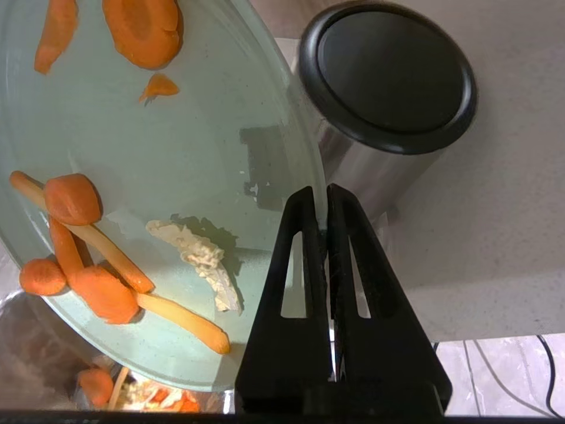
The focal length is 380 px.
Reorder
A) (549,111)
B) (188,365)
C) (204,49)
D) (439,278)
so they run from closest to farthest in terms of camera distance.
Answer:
(204,49)
(188,365)
(549,111)
(439,278)

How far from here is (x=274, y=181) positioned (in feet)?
0.482

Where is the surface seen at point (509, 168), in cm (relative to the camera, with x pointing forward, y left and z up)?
(39.0, -23.7, 4.5)

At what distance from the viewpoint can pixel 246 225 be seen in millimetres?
163

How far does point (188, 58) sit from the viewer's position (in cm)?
14.4

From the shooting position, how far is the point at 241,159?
0.499 feet

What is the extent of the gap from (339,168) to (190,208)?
238 mm

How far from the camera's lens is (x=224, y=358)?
7.20 inches

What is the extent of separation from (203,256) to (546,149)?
33.7 cm

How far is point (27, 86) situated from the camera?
7.04 inches

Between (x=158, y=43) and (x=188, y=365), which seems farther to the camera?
(x=188, y=365)

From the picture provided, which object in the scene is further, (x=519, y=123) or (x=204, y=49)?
(x=519, y=123)

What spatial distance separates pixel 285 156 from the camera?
0.140m

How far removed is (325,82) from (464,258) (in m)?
0.269

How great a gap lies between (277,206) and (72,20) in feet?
0.370

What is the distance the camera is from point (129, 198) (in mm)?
188

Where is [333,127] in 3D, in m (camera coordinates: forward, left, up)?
(0.350, -0.047, 0.077)

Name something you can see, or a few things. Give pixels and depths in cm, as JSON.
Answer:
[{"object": "pale mint-green dish", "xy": [119, 165], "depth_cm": 18.2}]
